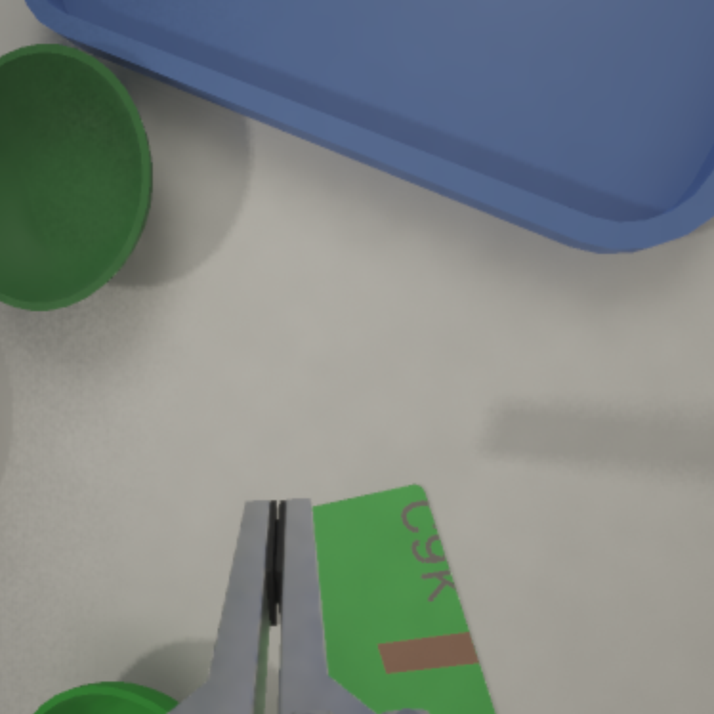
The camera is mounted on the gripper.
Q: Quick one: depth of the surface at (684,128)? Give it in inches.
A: 6.1 in.
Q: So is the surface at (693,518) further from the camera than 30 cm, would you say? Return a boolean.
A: False
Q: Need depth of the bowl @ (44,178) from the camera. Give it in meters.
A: 0.198 m.
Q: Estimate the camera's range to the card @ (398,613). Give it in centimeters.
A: 19.0 cm.
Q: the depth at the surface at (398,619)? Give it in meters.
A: 0.190 m.
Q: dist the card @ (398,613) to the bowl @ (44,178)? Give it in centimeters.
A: 21.1 cm.
